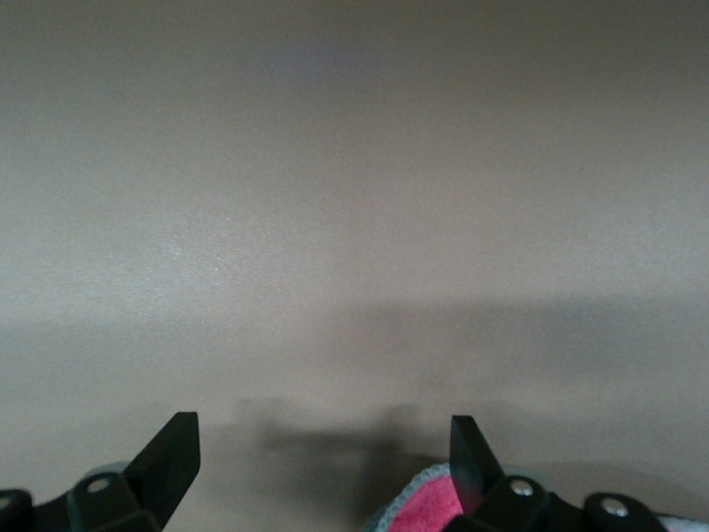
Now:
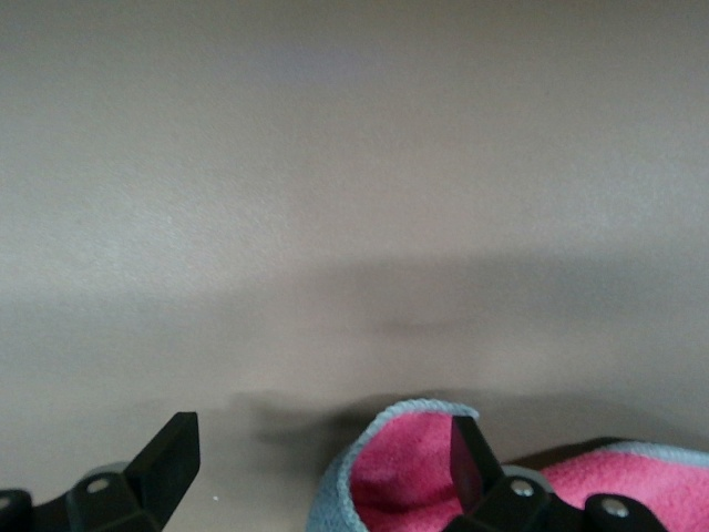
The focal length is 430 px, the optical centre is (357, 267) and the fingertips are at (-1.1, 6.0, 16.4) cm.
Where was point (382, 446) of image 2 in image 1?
[416, 509]
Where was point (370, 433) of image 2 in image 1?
[406, 496]
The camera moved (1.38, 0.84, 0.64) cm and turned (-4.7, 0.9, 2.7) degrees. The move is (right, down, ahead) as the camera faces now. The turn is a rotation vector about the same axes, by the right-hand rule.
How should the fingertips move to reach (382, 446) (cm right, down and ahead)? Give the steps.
In image 1: (416, 509)
Lens distortion: small
Corrected for the turn = (416, 509) rotated by (4.7, -0.9, -2.7) degrees = (417, 461)
Shift in x = 417 - 382 = 35 px
Pixels from centre = 417 - 357 = 60 px
Depth = (focal length * move right - pixels from centre * move ahead) / shift = (430 * 1.38 - 60 * 0.64) / 35 = (593.4 - 38.4) / 35 = 555 / 35 = 15.9 cm
Right of the camera = (x - centre x) * depth / focal length = (382 - 357) * 15.9 / 430 = 0.9 cm
Down from the camera = (y - centre y) * depth / focal length = (446 - 267) * 15.9 / 430 = 6.6 cm
From the fingertips = (right, down, depth) - fingertips = (0.9, 6.6, 15.9) - (-1.1, 6.0, 16.4) = (2.0, 0.6, -0.5) cm
Would closing now pinch that exact spot? yes
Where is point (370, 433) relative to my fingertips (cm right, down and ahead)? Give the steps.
In image 1: (406, 496)
Lens distortion: small
Corrected for the turn = (406, 496) rotated by (4.7, -0.9, -2.7) degrees = (407, 450)
Shift in x = 407 - 370 = 37 px
Pixels from centre = 407 - 357 = 50 px
Depth = (focal length * move right - pixels from centre * move ahead) / shift = (430 * 1.38 - 50 * 0.64) / 37 = (593.4 - 32) / 37 = 561.4 / 37 = 15.2 cm
Right of the camera = (x - centre x) * depth / focal length = (370 - 357) * 15.2 / 430 = 0.5 cm
Down from the camera = (y - centre y) * depth / focal length = (433 - 267) * 15.2 / 430 = 5.9 cm
From the fingertips = (right, down, depth) - fingertips = (0.5, 5.9, 15.2) - (-1.1, 6.0, 16.4) = (1.6, -0.1, -1.2) cm
Would closing now pinch that exact spot? yes
